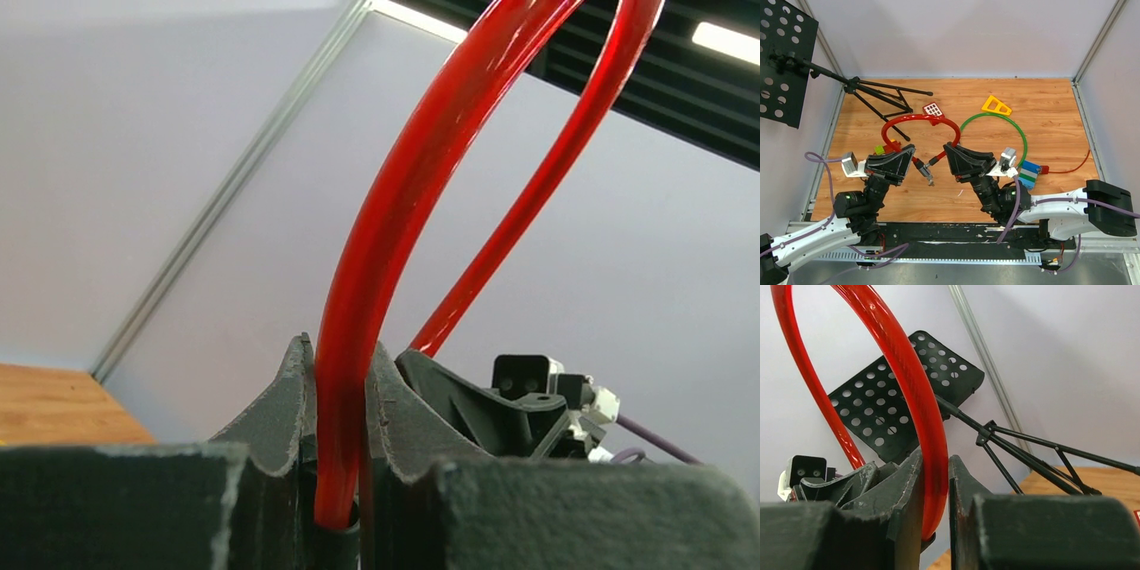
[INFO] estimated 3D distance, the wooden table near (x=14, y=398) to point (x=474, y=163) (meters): 0.815
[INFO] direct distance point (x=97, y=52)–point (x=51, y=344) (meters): 0.491
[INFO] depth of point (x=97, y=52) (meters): 0.674
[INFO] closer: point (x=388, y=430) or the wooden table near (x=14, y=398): point (x=388, y=430)
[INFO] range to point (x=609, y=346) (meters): 0.800
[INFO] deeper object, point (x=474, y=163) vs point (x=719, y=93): point (x=719, y=93)
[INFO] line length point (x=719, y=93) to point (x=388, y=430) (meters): 2.885
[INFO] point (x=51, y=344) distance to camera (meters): 0.852
